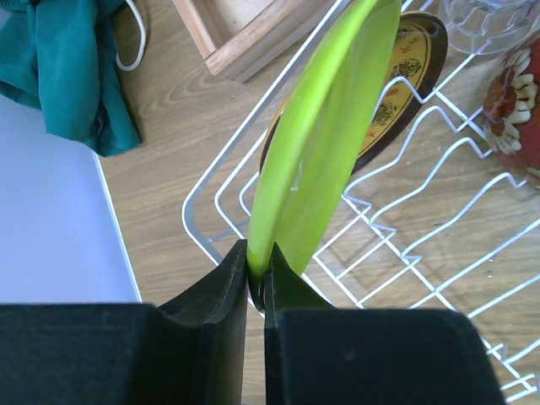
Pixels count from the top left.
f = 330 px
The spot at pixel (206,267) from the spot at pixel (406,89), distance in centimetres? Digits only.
28.6
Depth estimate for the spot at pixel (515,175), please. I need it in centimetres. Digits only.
23.8
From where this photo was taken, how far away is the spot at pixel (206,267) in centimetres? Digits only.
39.9
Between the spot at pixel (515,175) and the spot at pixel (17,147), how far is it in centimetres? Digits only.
51.5
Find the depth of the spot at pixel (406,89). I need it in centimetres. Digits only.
24.4
